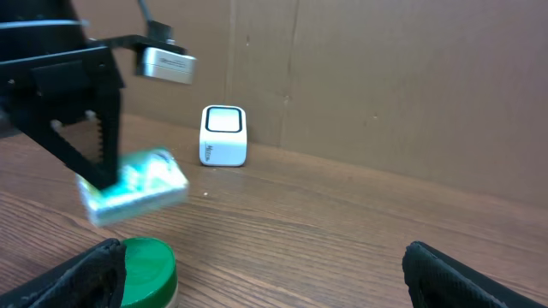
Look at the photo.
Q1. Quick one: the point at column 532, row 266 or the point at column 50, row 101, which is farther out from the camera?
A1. point at column 532, row 266

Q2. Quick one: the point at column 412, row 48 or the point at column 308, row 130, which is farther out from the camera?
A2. point at column 308, row 130

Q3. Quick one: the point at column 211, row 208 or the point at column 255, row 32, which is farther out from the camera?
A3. point at column 255, row 32

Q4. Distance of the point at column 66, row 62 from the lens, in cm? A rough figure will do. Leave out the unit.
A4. 17

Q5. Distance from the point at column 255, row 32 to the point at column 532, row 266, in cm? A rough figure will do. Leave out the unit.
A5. 60

